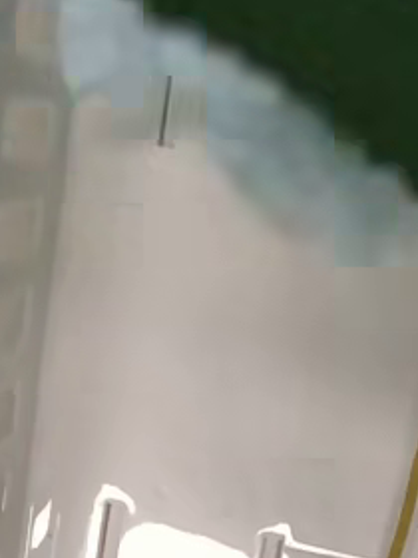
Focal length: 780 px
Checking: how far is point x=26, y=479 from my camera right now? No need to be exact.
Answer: 245 millimeters
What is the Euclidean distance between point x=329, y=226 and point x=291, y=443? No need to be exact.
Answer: 63 millimeters
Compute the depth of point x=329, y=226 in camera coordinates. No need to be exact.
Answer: 213 millimeters
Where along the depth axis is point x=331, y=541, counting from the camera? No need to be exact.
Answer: 225 millimeters
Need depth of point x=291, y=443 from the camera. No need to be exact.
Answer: 224 millimeters
